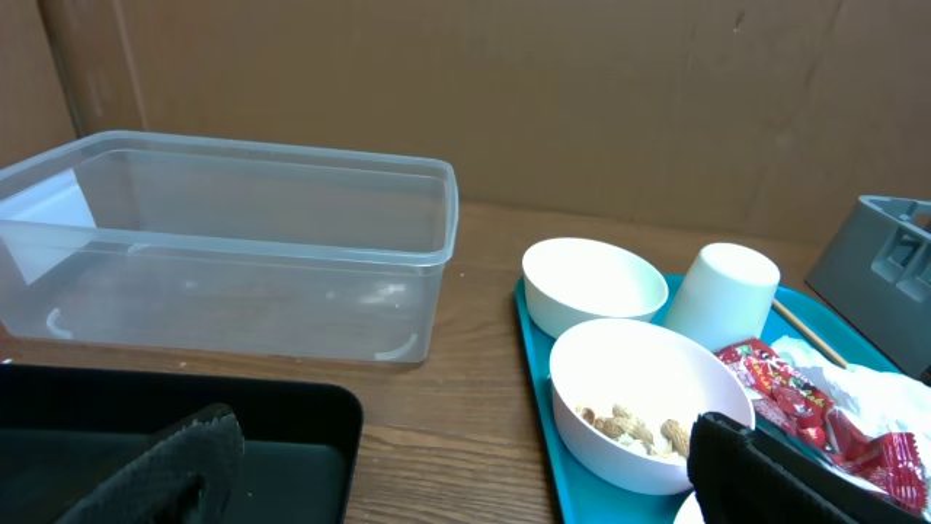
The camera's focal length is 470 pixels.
Prompt: Suppose two copies of the cup slid sideways at the same speed in opposite directions. Which way, right or left, is the one that exits the photo first going?
Response: right

Prompt: Which gripper side, left or right, should face the cup for a sideways push, as the camera sees it?
Response: right

